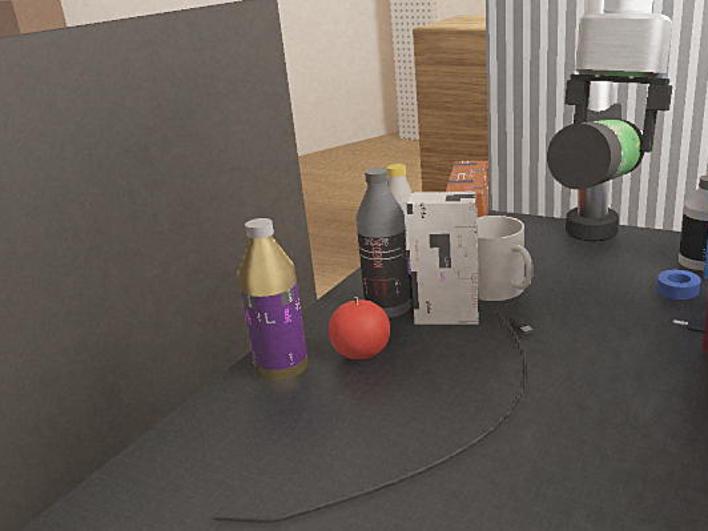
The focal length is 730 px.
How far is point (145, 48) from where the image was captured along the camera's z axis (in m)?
1.182

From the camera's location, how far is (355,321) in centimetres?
87.6

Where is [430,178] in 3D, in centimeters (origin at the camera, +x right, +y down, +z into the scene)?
(29.1, -32.7, 274.0)

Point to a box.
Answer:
[443, 257]

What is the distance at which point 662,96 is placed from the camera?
2.255 feet

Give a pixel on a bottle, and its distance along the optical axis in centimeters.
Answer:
(594, 152), 63.4 centimeters

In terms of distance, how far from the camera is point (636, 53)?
2.220 ft

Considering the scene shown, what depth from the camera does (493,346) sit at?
907 millimetres

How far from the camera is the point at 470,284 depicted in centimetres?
94.1

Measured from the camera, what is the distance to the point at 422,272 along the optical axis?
94.7cm

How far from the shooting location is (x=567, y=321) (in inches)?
37.22

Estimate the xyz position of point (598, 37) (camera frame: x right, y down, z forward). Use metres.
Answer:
(0.239, -0.223, 0.694)

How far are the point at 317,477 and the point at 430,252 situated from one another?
0.338 meters
